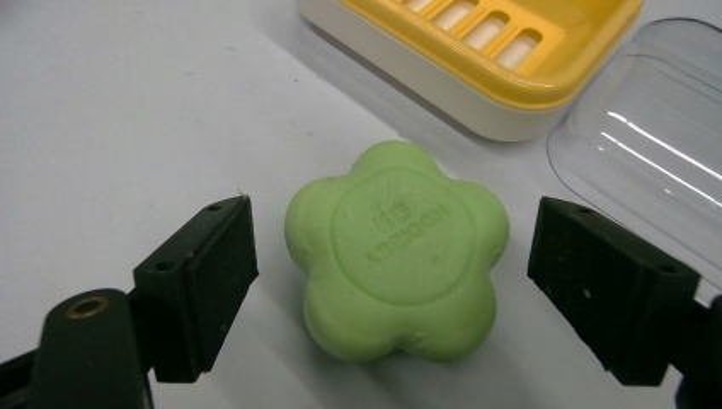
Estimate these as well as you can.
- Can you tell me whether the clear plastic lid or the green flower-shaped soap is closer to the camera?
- the green flower-shaped soap
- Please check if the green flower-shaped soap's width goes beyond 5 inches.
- no
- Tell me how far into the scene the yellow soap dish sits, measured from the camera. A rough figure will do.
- 5 inches
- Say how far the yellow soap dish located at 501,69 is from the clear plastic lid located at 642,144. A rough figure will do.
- 3 inches
